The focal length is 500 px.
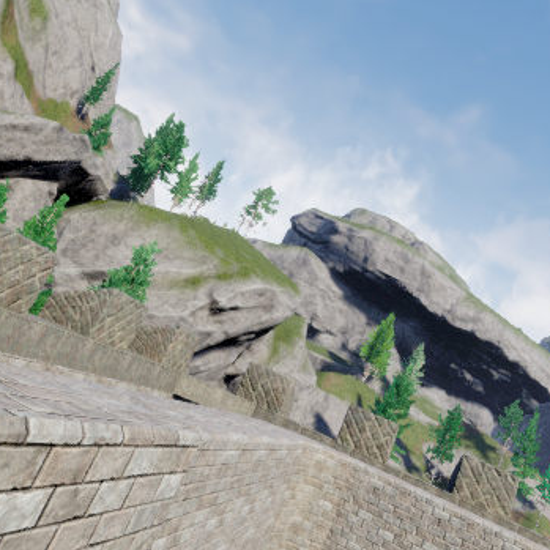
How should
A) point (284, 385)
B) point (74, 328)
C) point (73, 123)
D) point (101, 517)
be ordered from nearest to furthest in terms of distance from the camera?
1. point (101, 517)
2. point (74, 328)
3. point (284, 385)
4. point (73, 123)

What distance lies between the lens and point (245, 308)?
5126cm

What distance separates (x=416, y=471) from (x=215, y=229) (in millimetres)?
46829

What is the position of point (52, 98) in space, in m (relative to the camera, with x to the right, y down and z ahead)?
(-29.57, -23.87, 68.75)

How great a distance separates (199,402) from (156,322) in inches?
1308

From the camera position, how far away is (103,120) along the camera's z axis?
210ft

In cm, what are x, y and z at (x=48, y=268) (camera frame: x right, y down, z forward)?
(-338, -12, 786)

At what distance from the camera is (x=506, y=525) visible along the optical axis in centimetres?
1134

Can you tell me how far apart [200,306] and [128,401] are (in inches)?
1725

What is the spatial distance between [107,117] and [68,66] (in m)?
14.4

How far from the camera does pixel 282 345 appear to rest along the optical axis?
6395 centimetres

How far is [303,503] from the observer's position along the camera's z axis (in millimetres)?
8568

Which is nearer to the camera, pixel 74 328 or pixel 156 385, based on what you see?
pixel 74 328

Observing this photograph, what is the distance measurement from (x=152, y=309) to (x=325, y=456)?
37.8 m

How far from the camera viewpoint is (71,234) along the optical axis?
45822 mm

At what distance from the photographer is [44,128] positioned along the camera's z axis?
139ft

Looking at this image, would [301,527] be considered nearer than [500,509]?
Yes

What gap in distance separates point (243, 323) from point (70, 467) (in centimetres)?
4948

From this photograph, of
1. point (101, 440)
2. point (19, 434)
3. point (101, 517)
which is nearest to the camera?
point (19, 434)

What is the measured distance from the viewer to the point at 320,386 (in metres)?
72.6

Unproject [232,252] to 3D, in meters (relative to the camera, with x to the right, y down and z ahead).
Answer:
(-4.43, -2.53, 55.20)

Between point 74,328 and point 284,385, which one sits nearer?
point 74,328

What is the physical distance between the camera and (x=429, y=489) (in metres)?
11.9
